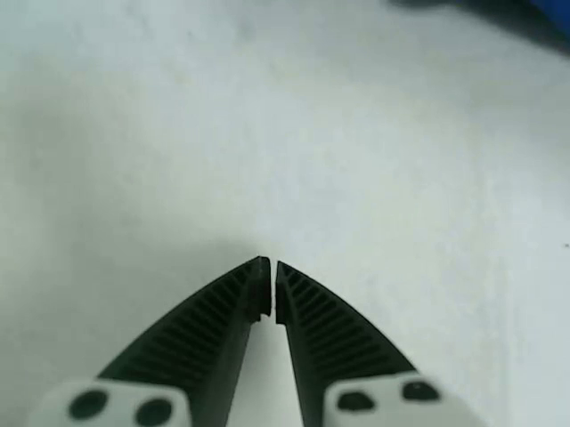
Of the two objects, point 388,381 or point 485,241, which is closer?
point 388,381

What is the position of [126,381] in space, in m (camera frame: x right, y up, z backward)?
(-0.033, -0.033, -0.080)

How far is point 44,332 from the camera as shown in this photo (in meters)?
0.134

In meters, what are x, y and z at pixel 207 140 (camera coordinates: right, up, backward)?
(-0.030, 0.026, -0.142)

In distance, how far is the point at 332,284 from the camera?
137 mm

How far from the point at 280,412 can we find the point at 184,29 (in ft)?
0.450

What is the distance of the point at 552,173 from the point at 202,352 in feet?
0.426

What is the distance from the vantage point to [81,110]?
0.469ft

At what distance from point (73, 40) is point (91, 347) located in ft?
0.357

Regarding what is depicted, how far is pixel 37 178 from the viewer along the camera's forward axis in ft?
0.460

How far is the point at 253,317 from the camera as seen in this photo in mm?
114

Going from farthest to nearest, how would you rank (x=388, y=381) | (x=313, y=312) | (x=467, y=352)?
(x=467, y=352) → (x=313, y=312) → (x=388, y=381)

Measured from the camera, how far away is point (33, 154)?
14.1 centimetres

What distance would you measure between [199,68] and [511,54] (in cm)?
11.2

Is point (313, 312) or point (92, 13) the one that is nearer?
point (313, 312)

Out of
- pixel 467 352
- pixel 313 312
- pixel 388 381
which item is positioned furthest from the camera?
pixel 467 352

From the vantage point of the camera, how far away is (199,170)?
0.141 meters

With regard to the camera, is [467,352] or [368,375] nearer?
[368,375]

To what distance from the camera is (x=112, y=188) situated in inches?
5.51

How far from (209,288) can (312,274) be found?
0.131 ft

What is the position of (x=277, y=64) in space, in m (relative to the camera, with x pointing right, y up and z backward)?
(-0.006, 0.054, -0.145)

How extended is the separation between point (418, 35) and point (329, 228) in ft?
0.254

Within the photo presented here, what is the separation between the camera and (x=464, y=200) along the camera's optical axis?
0.458ft
